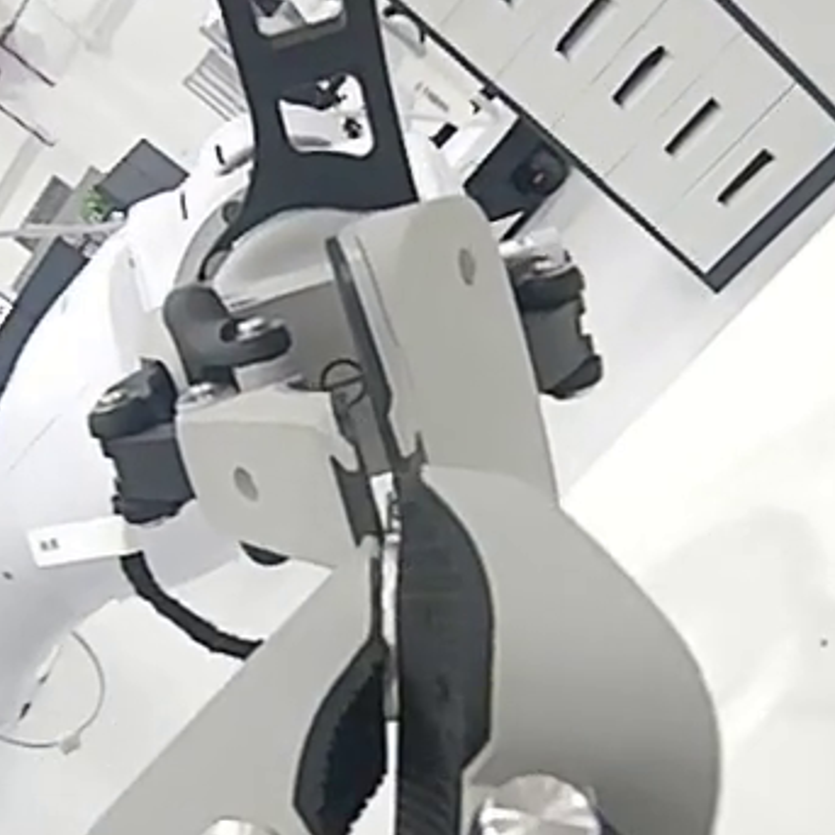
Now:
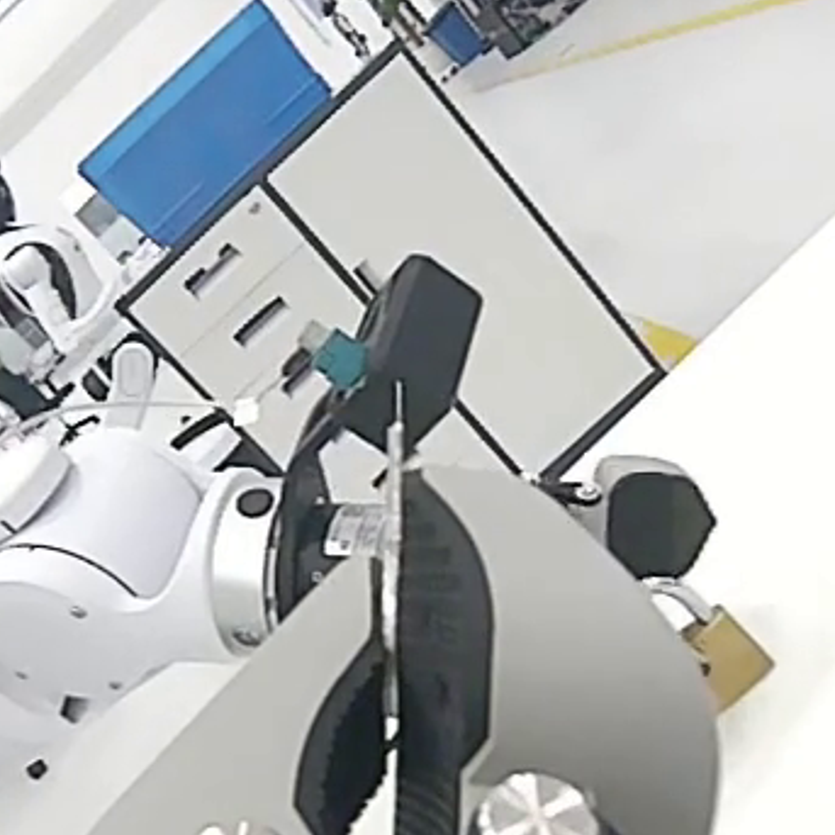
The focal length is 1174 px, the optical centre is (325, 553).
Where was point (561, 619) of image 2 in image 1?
moved
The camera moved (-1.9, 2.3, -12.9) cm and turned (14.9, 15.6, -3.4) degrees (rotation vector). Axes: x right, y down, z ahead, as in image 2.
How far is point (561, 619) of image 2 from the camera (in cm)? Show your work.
Match in image 1: it moved, so can't triangulate
Depth by eye: about 10.9 cm
